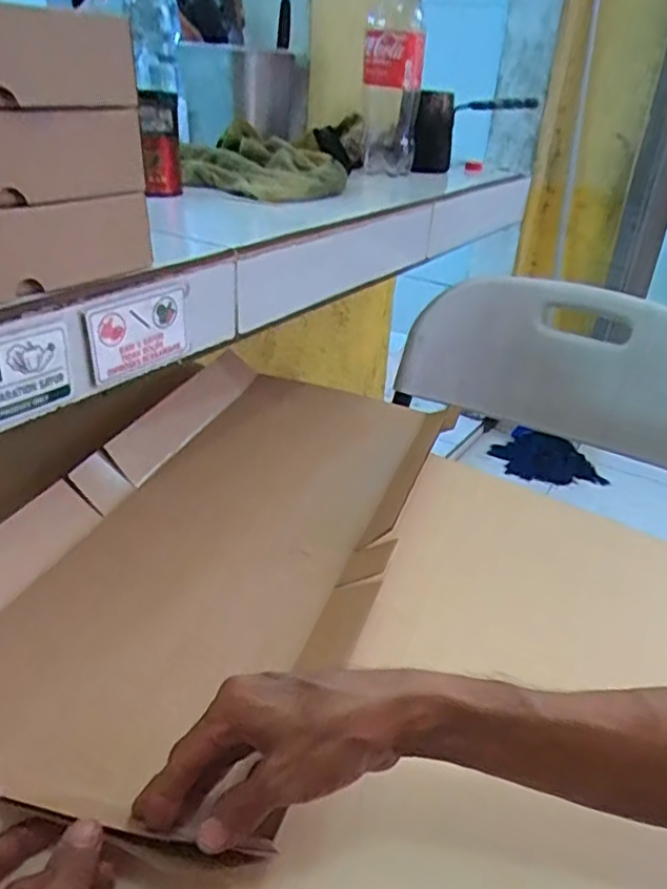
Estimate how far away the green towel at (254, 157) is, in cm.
83.9
